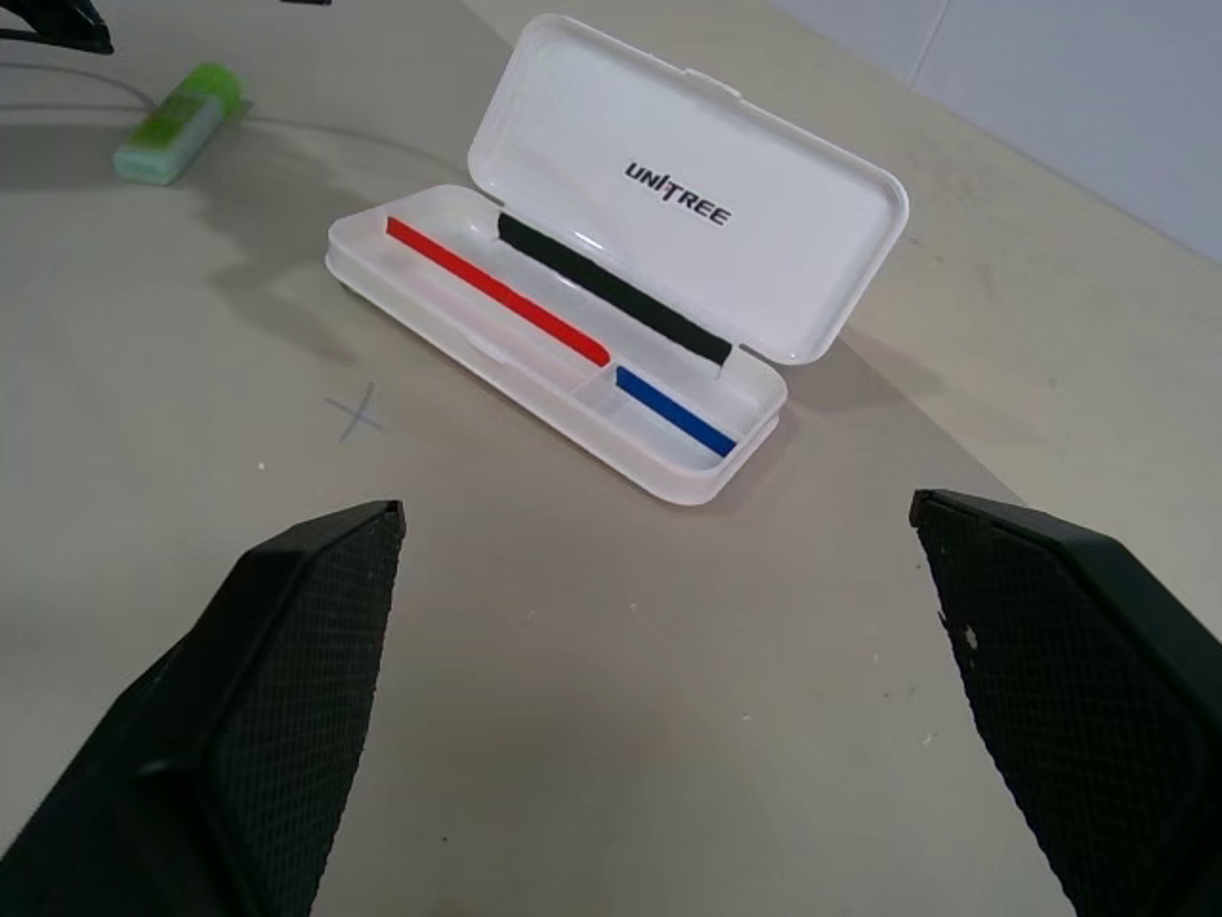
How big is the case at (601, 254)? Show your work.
Real size ~ 15.9 cm
Opposite edges: (507, 393), (719, 82)
Size in the image = sqrt((719 - 507)**2 + (393 - 82)**2) = 376 px
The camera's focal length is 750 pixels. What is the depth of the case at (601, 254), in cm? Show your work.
Depth = focal length * real size / size in the image = 750 * 15.9 / 376 = 31.7 cm
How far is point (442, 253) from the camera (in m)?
0.335
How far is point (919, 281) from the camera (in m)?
0.433
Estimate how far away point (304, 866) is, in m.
0.069
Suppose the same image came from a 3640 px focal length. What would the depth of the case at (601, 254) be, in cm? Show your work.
Depth = focal length * real size / size in the image = 3640 * 15.9 / 376 = 153.9 cm
